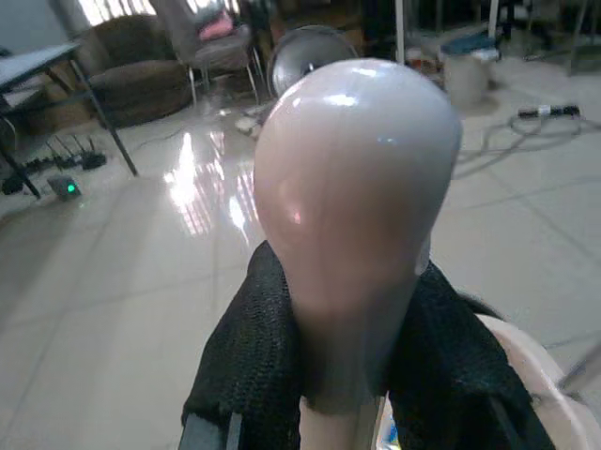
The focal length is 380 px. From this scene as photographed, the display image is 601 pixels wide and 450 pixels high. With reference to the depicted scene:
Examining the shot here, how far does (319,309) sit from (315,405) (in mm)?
31

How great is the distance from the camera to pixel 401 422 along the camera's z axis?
0.234ft

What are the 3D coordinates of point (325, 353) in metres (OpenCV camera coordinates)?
(0.004, 0.021, 0.064)

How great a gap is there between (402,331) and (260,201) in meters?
0.03

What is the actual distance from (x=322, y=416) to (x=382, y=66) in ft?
0.23

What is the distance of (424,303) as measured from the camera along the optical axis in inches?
2.57

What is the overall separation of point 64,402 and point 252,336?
110.4cm

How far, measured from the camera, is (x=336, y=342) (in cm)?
6.2

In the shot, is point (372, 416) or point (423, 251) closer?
point (423, 251)

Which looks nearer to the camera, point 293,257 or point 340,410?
point 293,257

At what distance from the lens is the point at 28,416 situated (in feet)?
2.99

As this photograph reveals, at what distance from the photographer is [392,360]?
0.07 meters

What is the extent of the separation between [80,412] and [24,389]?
0.21 metres

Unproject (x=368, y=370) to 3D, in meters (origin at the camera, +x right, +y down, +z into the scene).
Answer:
(0.011, 0.025, 0.067)

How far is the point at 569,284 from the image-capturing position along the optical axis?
2.927ft

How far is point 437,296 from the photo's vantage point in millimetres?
66

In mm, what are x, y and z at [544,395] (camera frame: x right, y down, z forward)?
(241, 169, 382)

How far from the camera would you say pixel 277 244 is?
5.7 cm

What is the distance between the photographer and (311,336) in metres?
0.06
